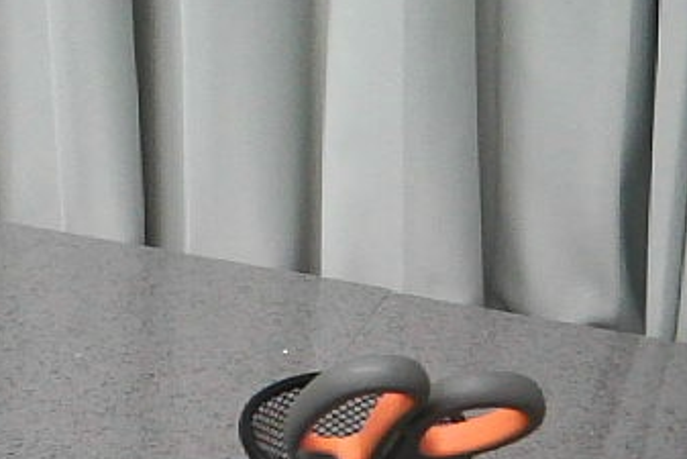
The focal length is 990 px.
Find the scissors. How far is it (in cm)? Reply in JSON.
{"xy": [402, 429], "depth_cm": 30.4}
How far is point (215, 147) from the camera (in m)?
0.791
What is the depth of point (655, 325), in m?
0.727
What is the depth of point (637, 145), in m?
0.713
